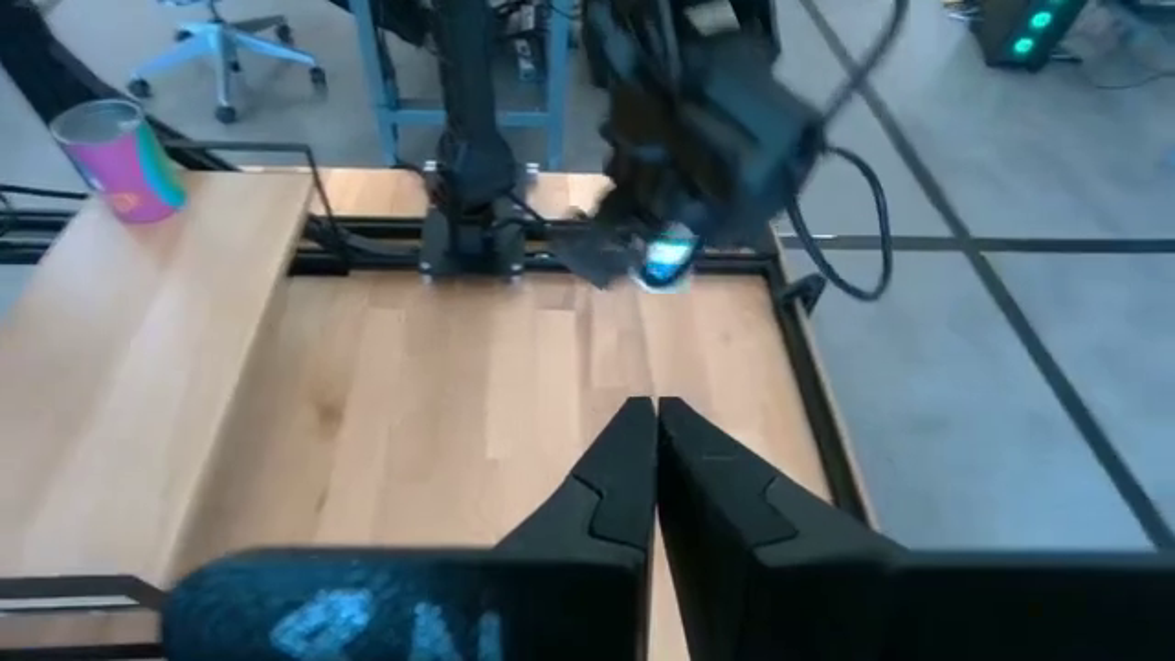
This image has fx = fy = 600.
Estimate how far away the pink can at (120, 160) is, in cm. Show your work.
Physical span ≈ 6.6 cm
Edges: (89, 183), (155, 137)
Span in pixels = √((155 − 89)² + (183 − 137)²) = 80 px
Distance = focal length × physical span / span in pixels = 600 × 6.6 / 80 = 49.5 cm
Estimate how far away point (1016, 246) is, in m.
2.151
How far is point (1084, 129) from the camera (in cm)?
269.2
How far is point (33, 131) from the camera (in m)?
2.241
